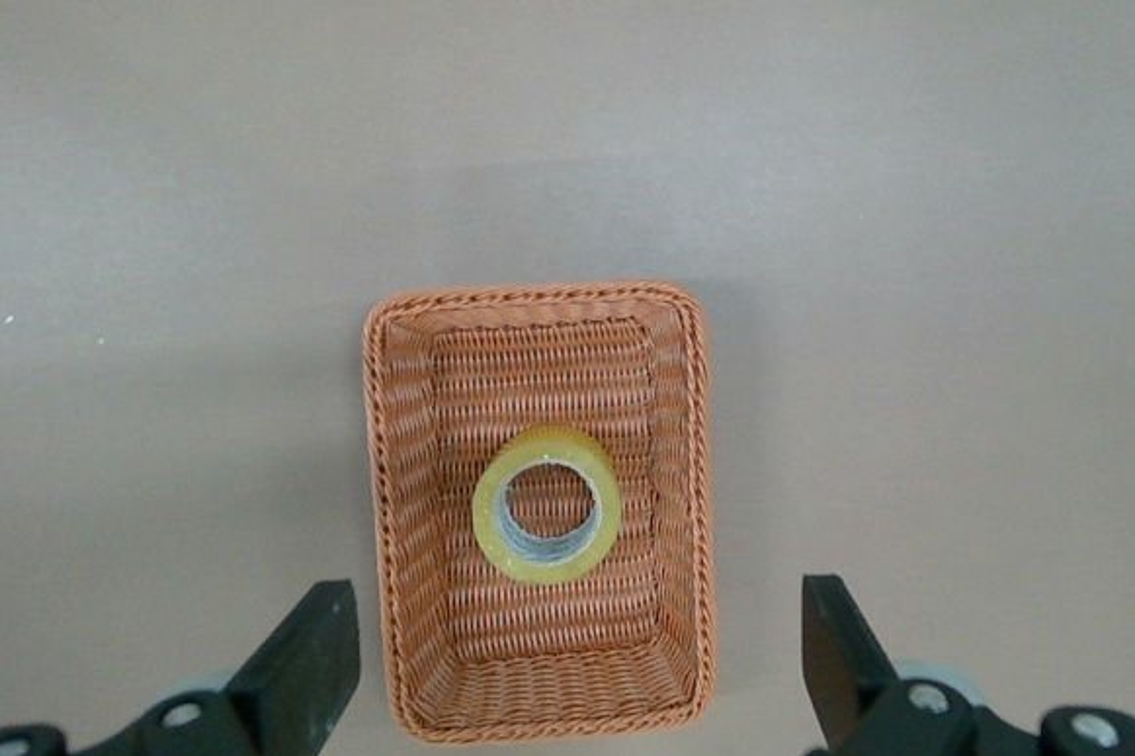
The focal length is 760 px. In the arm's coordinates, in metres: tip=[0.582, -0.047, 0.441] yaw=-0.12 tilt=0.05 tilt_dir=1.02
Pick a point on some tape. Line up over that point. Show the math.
Tape: pixel (532, 557)
Spot straight below the gripper: (600, 352)
Error right in the picture: about -0.054 m
Error up in the picture: about -0.153 m
Picture right, in the arm's axes = (cos(yaw), sin(yaw)) = (cos(-0.12), sin(-0.12)) = (0.993, -0.120)
Picture up, in the arm's axes = (-sin(yaw), cos(yaw)) = (0.120, 0.993)
Move = error right * picture right + error up * picture up = -0.054 * (0.993, -0.120) + (-0.153) * (0.120, 0.993) = (-0.072, -0.145) m
New position = tip + move = (0.582, -0.047) + (-0.072, -0.145) = (0.510, -0.192) m
Length of the move = sqrt((-0.072)^2 + (-0.145)^2) = 0.162 m
Already lined up (within 0.02 m)? 0.162 >= 0.02, so no
